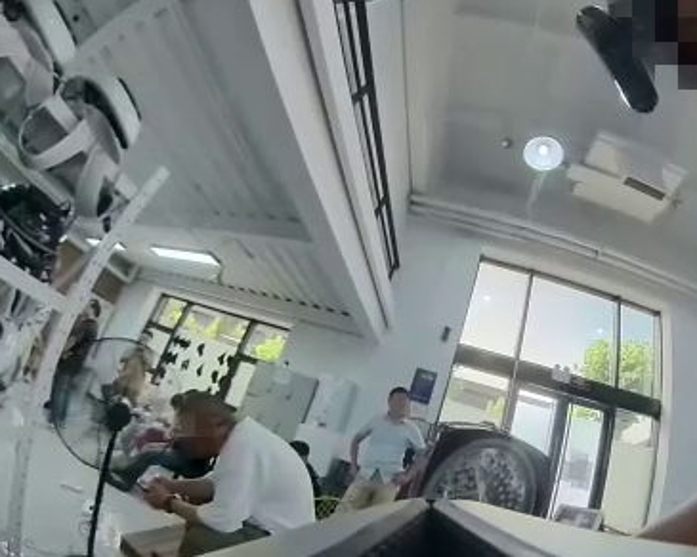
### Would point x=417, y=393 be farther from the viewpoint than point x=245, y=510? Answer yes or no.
yes

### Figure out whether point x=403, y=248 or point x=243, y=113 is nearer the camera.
point x=243, y=113

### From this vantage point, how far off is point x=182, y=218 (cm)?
334 centimeters

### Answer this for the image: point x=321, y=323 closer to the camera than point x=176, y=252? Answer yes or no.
no

